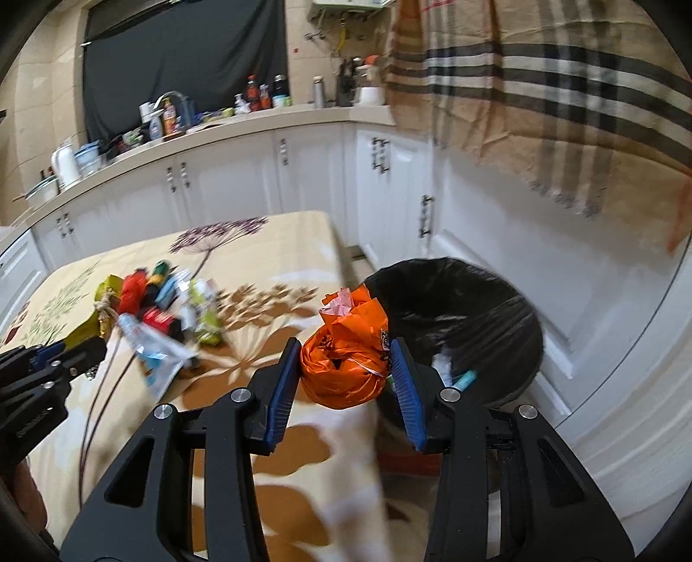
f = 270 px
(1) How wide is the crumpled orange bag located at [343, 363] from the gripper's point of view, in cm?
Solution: Roughly 3.7 cm.
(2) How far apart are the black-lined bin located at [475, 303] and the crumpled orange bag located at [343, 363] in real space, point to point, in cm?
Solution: Straight line: 37.3 cm.
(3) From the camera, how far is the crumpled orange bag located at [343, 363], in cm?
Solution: It's roughly 10.9 cm from the lens.
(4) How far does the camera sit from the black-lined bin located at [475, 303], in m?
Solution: The black-lined bin located at [475, 303] sits about 0.412 m away.
